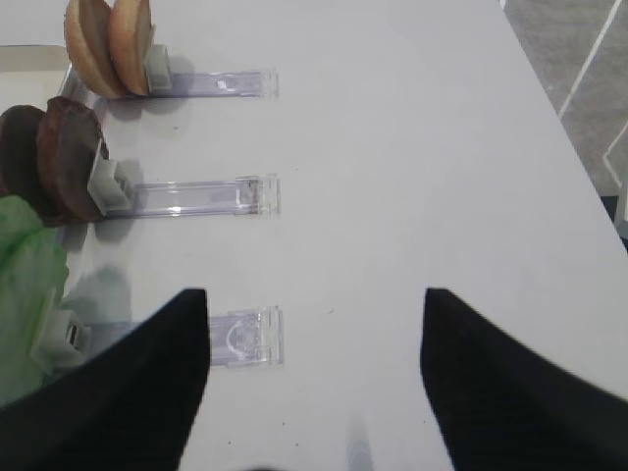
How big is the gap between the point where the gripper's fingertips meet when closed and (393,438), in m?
0.21

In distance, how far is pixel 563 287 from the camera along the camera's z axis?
0.36m

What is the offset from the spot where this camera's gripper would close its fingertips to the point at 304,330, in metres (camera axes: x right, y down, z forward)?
(-0.008, 0.052, 0.215)

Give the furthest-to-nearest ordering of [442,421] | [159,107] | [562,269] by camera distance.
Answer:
1. [159,107]
2. [562,269]
3. [442,421]

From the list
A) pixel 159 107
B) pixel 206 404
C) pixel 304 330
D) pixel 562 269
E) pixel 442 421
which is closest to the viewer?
pixel 442 421

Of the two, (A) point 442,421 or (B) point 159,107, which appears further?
(B) point 159,107

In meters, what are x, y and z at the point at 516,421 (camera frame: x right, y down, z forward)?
(0.029, 0.029, 0.070)

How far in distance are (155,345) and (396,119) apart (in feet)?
1.37

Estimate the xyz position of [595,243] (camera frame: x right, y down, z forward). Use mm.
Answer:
(224, 19, 390)

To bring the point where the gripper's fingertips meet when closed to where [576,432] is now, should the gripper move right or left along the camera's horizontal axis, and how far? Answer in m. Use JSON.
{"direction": "right", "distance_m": 0.032}

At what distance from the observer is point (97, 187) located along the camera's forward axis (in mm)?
364

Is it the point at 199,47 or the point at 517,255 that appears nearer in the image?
the point at 517,255

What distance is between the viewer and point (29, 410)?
0.07m

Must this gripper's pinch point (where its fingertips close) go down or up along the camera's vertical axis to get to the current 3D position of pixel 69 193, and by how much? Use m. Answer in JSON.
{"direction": "up", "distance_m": 0.044}

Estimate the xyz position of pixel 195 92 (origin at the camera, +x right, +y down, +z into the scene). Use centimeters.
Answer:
(-12.2, -12.9, 48.3)

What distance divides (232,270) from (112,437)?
29.8 cm

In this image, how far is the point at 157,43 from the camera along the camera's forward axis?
531 millimetres

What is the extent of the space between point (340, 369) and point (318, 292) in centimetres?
5.9

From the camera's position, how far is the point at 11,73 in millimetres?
490

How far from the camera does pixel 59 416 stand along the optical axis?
0.210 feet

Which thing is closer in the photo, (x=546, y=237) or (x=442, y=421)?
(x=442, y=421)

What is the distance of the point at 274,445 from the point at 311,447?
0.89 inches

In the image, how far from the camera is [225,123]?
1.511ft

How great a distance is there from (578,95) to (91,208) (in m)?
1.44

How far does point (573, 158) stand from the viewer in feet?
1.46

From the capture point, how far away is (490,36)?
55.9 cm

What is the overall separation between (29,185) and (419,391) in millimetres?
296
